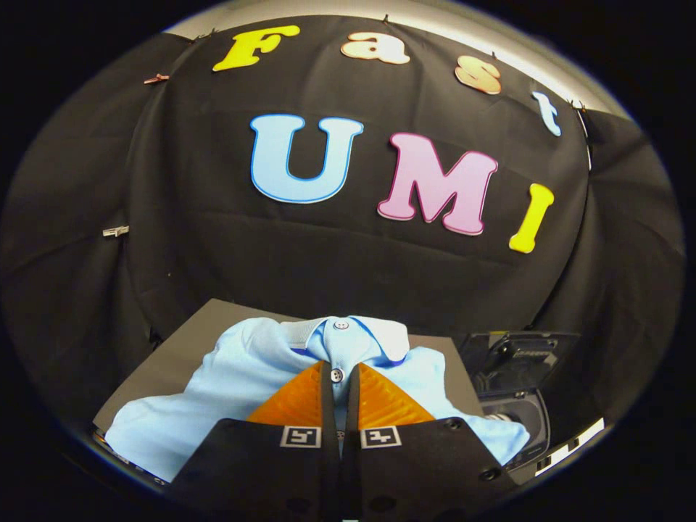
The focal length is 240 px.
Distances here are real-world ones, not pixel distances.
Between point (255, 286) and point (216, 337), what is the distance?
56.6 centimetres

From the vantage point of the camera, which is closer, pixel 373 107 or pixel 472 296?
pixel 373 107

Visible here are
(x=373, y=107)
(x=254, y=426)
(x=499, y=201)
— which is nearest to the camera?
(x=254, y=426)

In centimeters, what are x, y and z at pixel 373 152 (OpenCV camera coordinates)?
(7.5, -35.8, 61.6)

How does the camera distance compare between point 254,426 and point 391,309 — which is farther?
point 391,309

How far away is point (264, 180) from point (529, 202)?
0.900 meters

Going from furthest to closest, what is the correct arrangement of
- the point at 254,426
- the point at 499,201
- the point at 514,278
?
the point at 514,278, the point at 499,201, the point at 254,426

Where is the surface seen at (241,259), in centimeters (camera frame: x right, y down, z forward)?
(-35.1, -0.7, 72.6)

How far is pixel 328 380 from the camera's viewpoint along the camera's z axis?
11.3 cm

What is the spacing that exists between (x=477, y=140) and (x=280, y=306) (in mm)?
933

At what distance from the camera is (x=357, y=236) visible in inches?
28.23

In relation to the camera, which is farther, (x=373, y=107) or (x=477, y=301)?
(x=477, y=301)

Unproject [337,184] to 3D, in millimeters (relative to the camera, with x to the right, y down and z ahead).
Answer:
(-29, -249, 643)

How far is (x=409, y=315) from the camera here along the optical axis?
2.728 ft

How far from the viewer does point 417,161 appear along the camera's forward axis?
626mm

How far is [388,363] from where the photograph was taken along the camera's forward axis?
145mm

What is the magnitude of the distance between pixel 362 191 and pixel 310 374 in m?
0.629

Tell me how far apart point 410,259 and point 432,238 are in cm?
10.5

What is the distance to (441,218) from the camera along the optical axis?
696 mm

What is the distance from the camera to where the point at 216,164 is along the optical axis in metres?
0.587

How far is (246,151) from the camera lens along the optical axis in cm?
58.2

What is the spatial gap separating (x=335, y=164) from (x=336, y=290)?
1.492 feet

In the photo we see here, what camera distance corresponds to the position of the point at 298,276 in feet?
2.492
